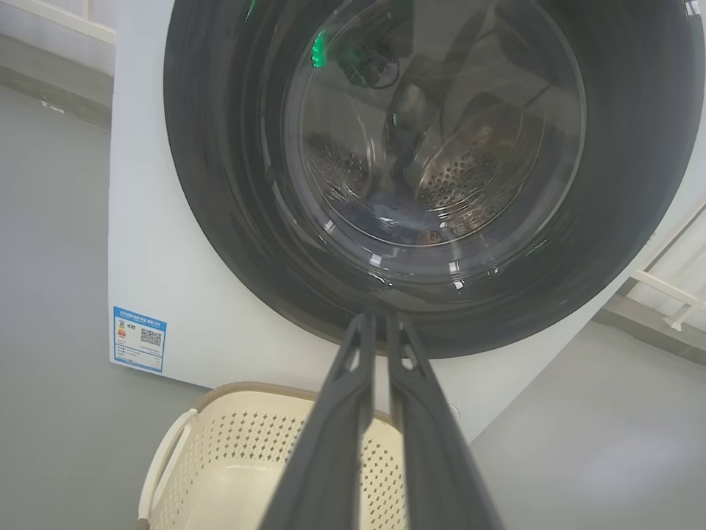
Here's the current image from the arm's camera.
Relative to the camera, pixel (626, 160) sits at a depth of 32.6cm.
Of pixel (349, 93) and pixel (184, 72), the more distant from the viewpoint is pixel (349, 93).
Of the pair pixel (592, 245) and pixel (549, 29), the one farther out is pixel (592, 245).
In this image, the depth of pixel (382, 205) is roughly 43.1cm.
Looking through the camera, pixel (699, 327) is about 128.2cm away.
